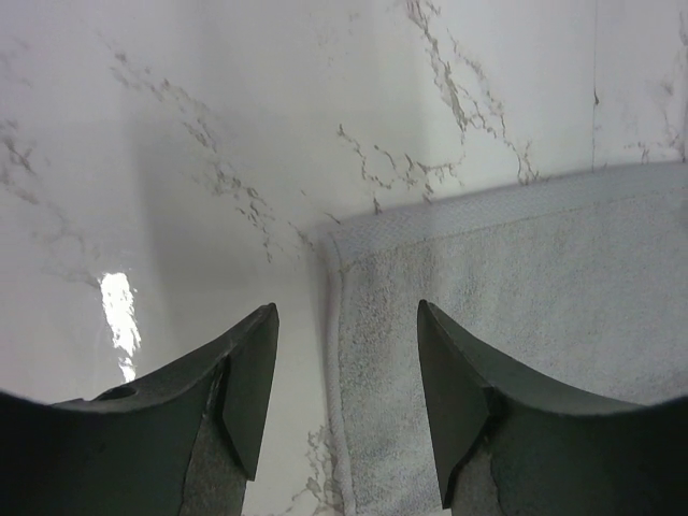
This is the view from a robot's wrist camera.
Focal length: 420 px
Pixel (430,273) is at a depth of 18.5 centimeters.
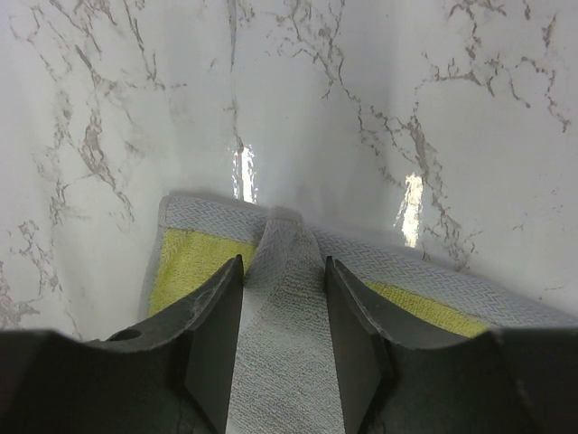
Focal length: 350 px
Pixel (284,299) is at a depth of 15.8 centimeters.
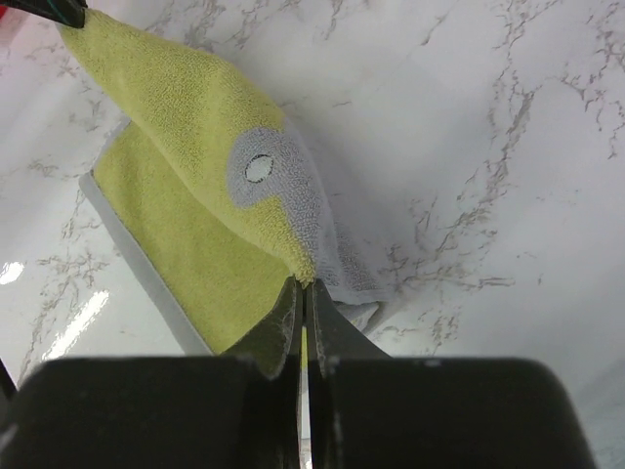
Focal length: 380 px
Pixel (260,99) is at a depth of 20.1 centimeters.
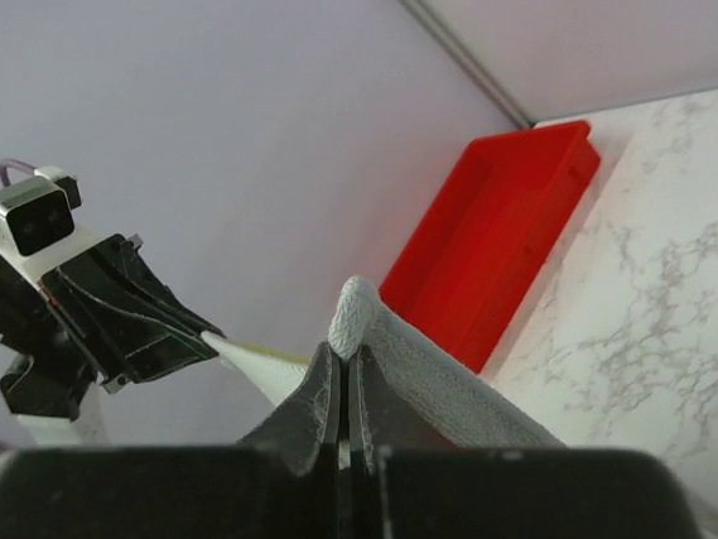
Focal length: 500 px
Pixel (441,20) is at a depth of 93.1 centimeters.
